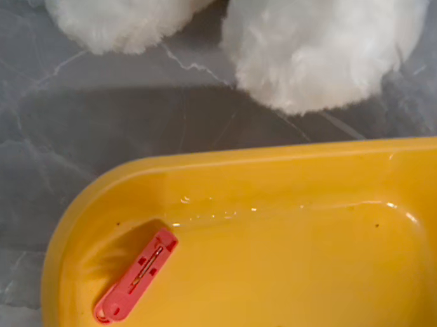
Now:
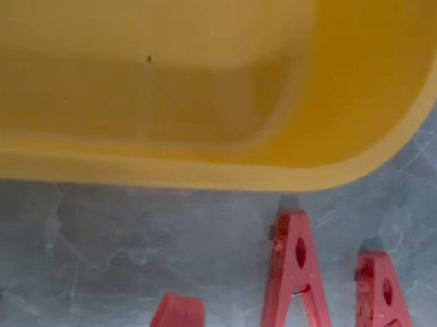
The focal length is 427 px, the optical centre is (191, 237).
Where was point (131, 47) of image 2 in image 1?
out of view
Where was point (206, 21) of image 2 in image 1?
out of view
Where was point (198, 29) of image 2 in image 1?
out of view
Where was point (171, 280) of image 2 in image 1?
out of view
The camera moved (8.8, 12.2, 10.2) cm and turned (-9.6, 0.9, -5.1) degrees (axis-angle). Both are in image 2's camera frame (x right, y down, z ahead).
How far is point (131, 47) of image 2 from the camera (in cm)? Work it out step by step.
Same point in image 1: out of view, so can't triangulate
Depth by eye ≈ 15.8 cm
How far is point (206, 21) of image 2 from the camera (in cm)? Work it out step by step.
Same point in image 1: out of view, so can't triangulate
Depth by eye ≈ 16.5 cm
